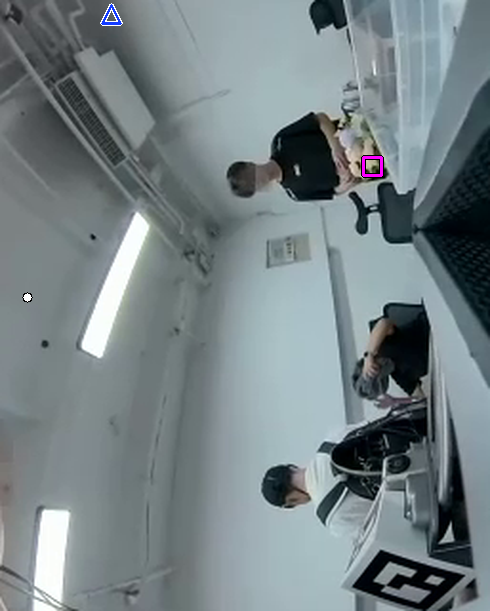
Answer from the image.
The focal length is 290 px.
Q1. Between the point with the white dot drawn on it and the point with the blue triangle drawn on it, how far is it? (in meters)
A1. 2.63 m

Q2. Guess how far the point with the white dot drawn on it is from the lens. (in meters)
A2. 1.97 m

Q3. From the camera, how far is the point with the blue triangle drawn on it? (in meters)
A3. 1.67 m

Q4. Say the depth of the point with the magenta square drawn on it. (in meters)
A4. 0.86 m

